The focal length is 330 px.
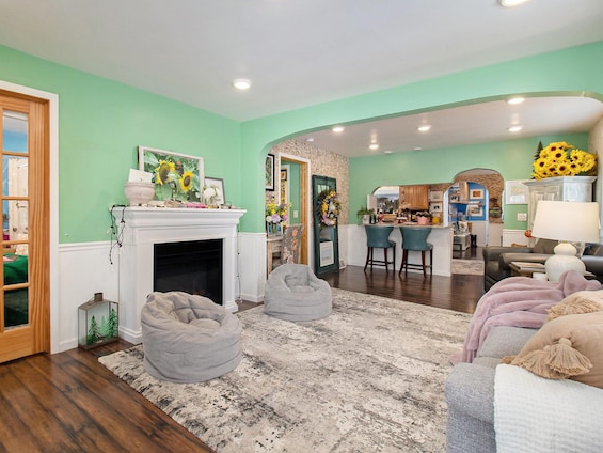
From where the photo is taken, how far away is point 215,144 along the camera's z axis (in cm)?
405

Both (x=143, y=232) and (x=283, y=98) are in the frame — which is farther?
(x=283, y=98)

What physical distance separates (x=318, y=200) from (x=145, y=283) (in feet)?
13.1

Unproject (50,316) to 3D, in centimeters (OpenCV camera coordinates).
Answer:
(-212, 76, 268)

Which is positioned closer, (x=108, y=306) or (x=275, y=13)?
(x=275, y=13)

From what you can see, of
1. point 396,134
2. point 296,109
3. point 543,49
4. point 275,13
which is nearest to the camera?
point 275,13

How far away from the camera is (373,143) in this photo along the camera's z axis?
6018 millimetres

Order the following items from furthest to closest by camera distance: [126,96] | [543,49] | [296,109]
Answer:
[296,109]
[126,96]
[543,49]

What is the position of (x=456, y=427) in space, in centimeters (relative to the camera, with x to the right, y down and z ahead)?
(50, 65, 109)

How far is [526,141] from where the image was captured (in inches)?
226

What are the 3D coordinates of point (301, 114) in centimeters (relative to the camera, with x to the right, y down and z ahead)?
(-1, -131, 387)

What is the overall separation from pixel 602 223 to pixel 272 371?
469 cm

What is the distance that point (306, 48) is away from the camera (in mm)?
2499

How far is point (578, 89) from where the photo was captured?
8.32 feet

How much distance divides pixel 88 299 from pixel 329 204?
4.54 m

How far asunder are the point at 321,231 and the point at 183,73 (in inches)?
167

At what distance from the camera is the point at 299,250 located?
562 centimetres

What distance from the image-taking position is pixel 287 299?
11.7 ft

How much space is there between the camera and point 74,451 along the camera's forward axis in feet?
5.22

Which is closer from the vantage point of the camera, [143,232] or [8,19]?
[8,19]

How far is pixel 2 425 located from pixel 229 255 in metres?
2.43

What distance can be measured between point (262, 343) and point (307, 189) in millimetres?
3705

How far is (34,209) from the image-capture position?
2.63 metres
